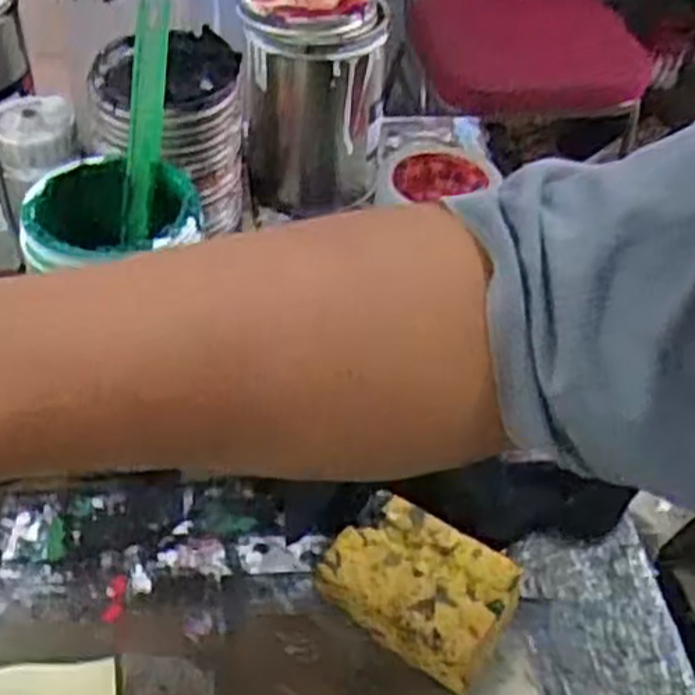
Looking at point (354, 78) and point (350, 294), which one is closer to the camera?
point (350, 294)

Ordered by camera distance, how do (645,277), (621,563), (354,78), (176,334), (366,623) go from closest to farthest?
(176,334) < (645,277) < (366,623) < (621,563) < (354,78)

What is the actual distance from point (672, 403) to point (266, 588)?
287mm

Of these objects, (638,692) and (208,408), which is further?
(638,692)

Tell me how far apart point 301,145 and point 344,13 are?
0.110 metres

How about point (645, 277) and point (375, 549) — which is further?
point (375, 549)

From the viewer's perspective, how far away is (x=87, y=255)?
18.42 inches

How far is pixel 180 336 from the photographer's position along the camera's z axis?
250 millimetres

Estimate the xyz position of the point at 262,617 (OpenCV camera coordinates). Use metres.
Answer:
(-0.047, 0.150, 0.503)

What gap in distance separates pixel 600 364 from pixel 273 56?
0.448 m

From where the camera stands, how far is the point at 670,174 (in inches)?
11.86

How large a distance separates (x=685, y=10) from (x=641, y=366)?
7.320ft

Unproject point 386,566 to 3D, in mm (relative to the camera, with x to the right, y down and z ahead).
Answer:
(20, 117, 490)

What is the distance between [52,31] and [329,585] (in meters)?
0.483

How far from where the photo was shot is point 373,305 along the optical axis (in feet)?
0.990

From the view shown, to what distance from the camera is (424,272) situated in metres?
0.308

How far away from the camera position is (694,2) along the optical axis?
7.372ft

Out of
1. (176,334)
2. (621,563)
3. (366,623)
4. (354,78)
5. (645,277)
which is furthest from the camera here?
(354,78)

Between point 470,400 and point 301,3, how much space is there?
45.7 cm

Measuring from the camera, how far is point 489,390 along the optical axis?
12.79 inches

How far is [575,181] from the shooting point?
34.2 cm

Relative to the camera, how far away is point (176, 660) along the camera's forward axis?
477 millimetres

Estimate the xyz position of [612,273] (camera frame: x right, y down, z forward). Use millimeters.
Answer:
(82, -23, 295)
